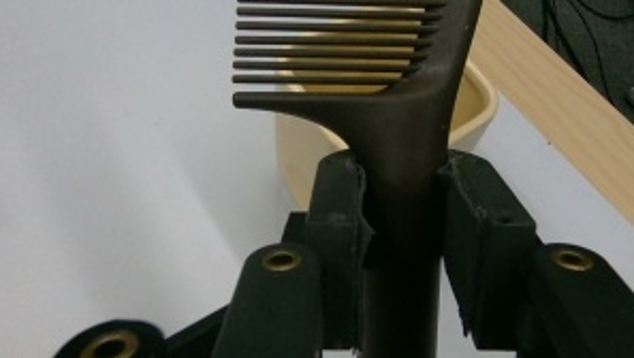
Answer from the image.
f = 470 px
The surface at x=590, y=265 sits 7cm from the camera.
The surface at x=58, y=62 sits 33cm from the camera.
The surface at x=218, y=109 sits 32cm from the camera.
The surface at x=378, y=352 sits 10cm from the camera.
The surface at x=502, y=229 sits 7cm from the camera.
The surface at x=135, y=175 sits 29cm from the camera.
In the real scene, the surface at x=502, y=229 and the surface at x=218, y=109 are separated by 27cm, point to point.
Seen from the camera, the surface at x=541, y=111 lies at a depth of 36cm.
